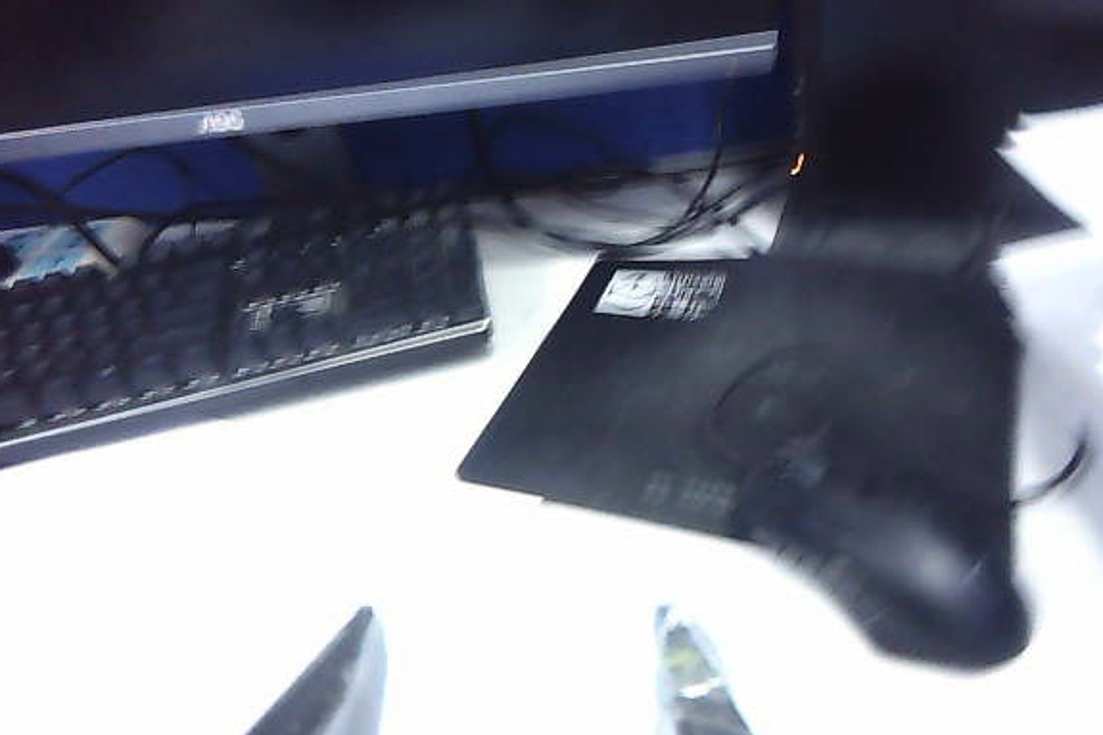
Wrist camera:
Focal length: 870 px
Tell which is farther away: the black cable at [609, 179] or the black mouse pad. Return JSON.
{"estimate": "black cable"}
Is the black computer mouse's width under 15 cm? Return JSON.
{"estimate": true}
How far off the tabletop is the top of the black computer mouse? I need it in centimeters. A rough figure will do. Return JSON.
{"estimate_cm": 3}
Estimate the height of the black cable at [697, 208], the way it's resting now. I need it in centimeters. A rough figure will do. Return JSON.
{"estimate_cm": 5}
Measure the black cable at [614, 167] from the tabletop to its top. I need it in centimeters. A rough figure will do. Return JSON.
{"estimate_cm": 6}
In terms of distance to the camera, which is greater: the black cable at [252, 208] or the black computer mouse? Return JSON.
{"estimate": "black cable"}
